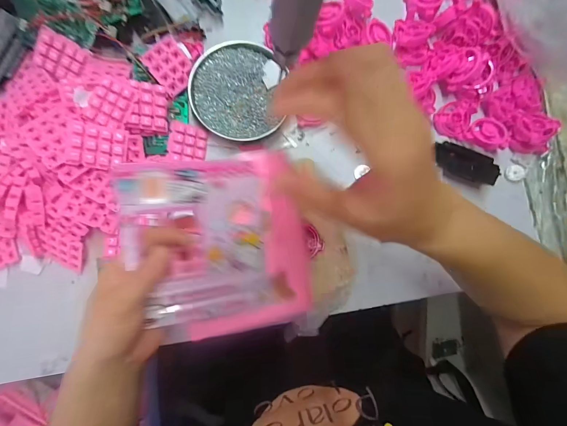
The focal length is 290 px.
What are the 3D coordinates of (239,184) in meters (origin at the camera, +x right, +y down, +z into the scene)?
(-0.037, -0.024, 0.250)

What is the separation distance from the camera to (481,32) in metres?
0.398

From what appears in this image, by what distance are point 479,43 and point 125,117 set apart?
1.570 ft

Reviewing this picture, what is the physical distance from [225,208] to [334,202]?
11.0 cm

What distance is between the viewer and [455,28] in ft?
1.320

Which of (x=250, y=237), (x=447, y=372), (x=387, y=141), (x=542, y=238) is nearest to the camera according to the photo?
(x=387, y=141)

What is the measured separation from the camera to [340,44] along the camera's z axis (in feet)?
1.359

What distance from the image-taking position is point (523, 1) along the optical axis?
0.385 meters

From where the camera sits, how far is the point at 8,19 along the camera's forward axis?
36.2 cm

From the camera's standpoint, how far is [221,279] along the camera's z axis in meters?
0.264

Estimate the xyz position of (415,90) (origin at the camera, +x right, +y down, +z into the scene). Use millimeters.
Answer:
(178, -164, 392)

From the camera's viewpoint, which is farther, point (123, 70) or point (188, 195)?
point (123, 70)

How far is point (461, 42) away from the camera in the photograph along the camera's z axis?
1.332ft

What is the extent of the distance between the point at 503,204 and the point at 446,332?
62.3 cm

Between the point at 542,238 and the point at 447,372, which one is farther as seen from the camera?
the point at 447,372

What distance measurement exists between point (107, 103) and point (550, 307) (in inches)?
19.81

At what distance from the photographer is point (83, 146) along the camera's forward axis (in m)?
0.330

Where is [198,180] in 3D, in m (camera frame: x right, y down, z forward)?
(-0.069, -0.026, 0.237)

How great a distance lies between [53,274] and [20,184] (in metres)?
0.121

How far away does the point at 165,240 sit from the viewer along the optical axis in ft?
0.798

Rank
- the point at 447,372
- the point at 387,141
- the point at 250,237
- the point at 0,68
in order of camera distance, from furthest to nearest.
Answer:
1. the point at 447,372
2. the point at 0,68
3. the point at 250,237
4. the point at 387,141

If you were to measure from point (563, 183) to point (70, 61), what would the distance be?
2.253ft

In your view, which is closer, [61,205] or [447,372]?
[61,205]
